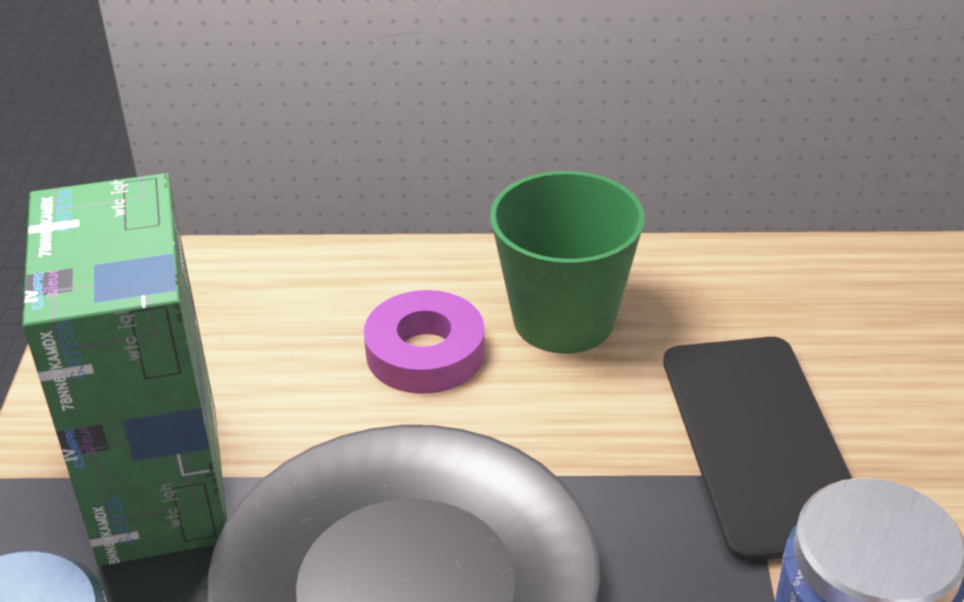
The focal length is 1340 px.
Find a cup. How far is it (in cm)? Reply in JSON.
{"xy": [565, 229], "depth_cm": 81.0}
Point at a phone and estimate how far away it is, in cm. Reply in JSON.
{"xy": [753, 437], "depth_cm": 72.0}
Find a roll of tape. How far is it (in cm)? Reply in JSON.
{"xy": [424, 361], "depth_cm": 75.6}
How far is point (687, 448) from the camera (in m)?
0.728
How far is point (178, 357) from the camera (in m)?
0.597
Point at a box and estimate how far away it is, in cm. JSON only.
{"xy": [124, 366], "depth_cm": 59.3}
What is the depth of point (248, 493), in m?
0.682
